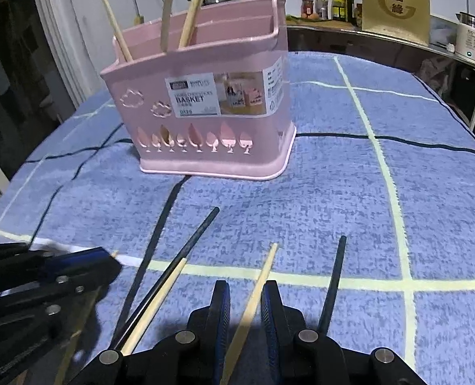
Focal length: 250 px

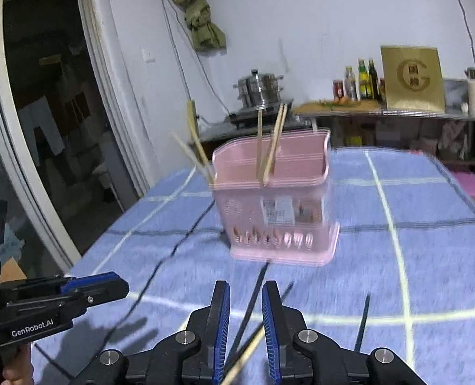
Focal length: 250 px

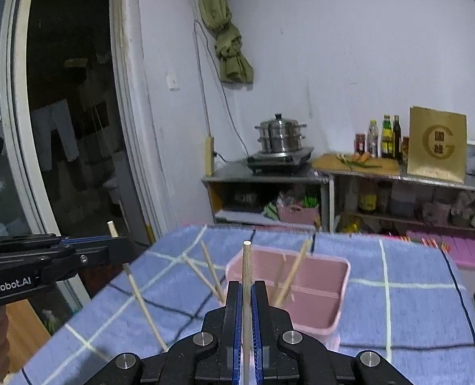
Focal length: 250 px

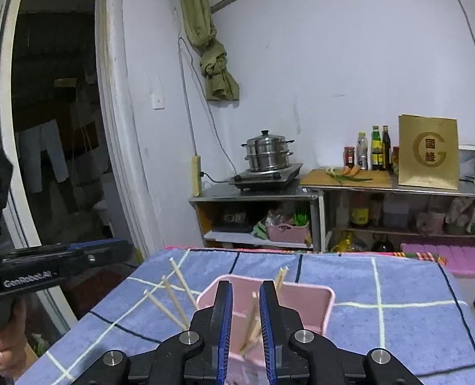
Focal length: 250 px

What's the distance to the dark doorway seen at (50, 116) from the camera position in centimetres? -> 218.9
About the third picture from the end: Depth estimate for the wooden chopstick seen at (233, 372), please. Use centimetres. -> 18.3
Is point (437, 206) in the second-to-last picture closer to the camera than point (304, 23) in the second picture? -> Yes
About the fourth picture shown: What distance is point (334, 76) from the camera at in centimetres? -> 132.8
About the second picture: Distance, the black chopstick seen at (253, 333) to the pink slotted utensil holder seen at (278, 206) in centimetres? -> 14.0
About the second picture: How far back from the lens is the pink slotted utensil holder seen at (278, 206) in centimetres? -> 27.6
